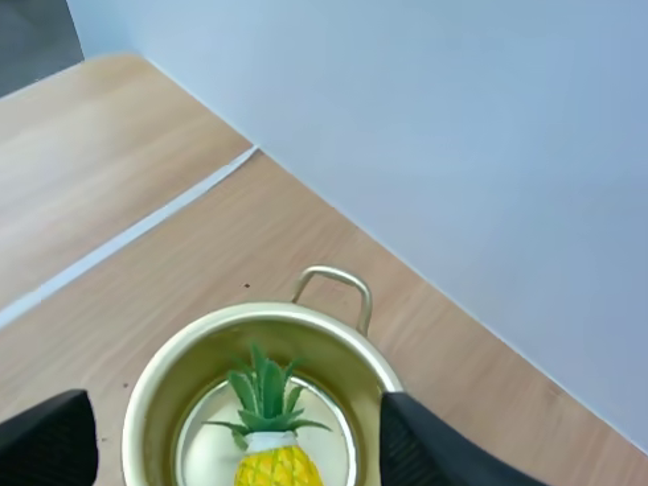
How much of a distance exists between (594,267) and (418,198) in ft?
0.43

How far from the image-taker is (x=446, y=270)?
428 millimetres

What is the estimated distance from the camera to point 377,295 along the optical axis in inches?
17.27

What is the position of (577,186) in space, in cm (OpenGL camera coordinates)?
(14.6, 3.2, -30.6)

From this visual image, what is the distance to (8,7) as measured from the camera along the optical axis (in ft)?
5.73

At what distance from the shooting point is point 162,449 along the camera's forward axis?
0.29 m

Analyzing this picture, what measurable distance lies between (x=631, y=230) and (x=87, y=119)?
482 mm

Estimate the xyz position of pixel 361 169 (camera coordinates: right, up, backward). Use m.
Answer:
(0.031, 0.060, -0.431)

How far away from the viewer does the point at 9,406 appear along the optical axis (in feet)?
1.11

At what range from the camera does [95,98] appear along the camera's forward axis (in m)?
0.54

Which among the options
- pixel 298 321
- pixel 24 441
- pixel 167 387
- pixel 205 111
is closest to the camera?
pixel 24 441

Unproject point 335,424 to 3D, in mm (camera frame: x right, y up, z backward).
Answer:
(7, -118, -327)

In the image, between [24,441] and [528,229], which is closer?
[24,441]

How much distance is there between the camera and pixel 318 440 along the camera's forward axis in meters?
0.32

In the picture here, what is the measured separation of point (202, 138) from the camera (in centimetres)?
52.0

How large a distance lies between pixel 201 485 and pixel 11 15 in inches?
77.05

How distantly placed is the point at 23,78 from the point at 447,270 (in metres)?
1.60

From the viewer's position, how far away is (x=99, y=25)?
0.60m

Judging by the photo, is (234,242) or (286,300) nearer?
(286,300)

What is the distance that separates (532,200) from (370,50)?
14.5cm

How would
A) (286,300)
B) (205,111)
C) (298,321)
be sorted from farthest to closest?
(205,111)
(286,300)
(298,321)

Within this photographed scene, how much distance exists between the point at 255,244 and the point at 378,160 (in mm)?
130
